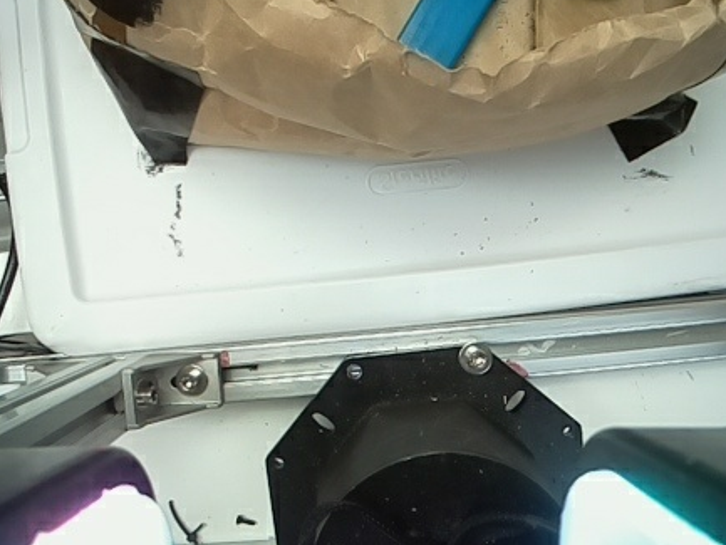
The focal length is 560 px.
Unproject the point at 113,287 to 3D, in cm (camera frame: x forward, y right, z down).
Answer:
(29.2, -13.5, 0.8)

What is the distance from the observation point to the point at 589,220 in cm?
29.4

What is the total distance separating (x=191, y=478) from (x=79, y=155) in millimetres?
187

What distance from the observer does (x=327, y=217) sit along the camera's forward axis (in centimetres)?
29.4

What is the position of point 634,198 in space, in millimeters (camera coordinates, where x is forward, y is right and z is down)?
(294, 145, -39)

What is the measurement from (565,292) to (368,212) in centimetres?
11.2

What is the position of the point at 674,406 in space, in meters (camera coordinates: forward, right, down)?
(0.290, 0.167, 0.071)

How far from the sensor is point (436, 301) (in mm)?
290

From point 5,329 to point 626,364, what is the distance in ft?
1.121

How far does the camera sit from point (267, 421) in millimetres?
293

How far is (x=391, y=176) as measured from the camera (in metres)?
0.296

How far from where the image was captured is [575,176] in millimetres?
295

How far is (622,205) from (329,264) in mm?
159

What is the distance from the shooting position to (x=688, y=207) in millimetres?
293

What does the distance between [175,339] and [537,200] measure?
206 mm

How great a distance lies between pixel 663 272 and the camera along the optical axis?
0.290 meters

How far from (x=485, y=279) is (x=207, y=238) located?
149 mm

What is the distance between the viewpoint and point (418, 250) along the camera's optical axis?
0.293 meters
